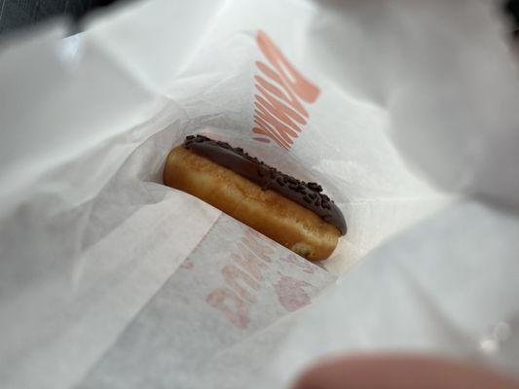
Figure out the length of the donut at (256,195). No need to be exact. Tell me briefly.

It's 9 centimeters long.

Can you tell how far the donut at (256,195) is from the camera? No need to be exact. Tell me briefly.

Looks like 37 centimeters.

